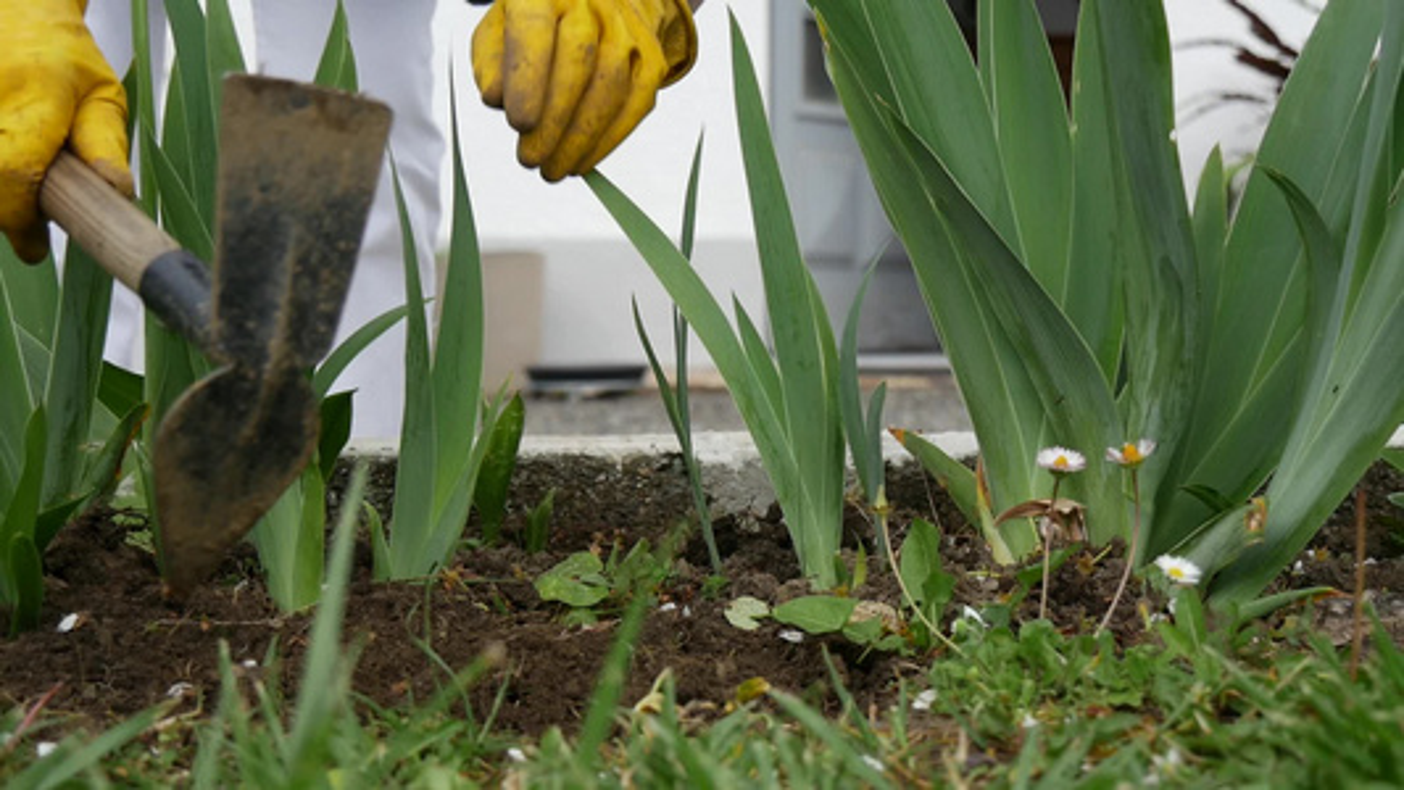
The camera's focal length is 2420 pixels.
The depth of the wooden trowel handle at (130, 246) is 114 cm.
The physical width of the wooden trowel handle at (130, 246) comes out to 3 cm.
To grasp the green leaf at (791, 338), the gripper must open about 3 cm.
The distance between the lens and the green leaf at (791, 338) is 135 cm.
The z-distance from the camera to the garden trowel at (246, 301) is 109 cm.
